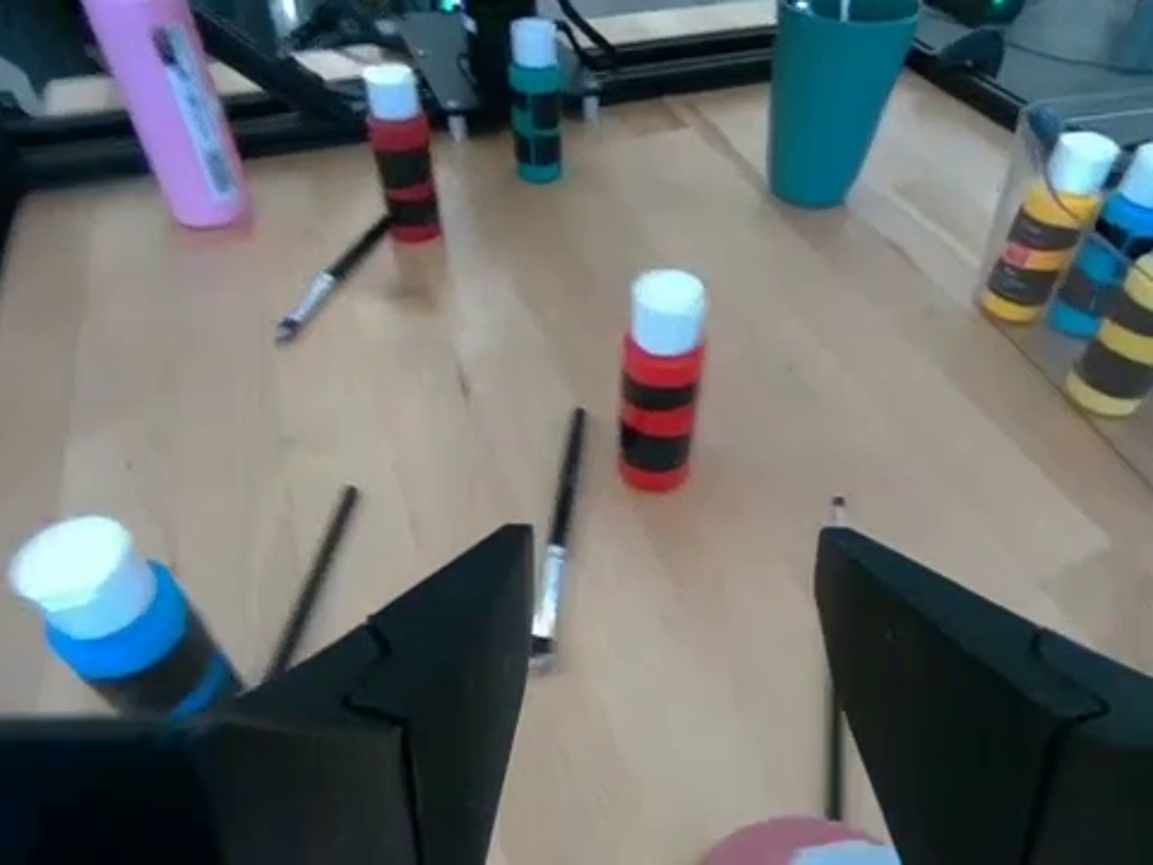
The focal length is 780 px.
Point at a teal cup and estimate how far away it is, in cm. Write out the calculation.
Position in the image: (837, 102)
Endpoints: (770, 96), (885, 106)
Apparent size = √((885 - 770)² + (106 - 96)²) = 115 px
True size ≈ 7.0 cm
Depth = focal length · true size / apparent size = 780 · 7.0 / 115 = 47.5 cm
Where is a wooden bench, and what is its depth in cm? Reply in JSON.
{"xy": [856, 361], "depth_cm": 41.9}
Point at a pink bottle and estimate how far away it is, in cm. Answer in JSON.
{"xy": [171, 109], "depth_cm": 44.1}
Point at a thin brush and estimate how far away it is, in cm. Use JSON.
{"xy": [556, 529], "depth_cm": 33.0}
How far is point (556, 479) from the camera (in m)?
0.356
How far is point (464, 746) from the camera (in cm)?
7.2
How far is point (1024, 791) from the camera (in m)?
0.062
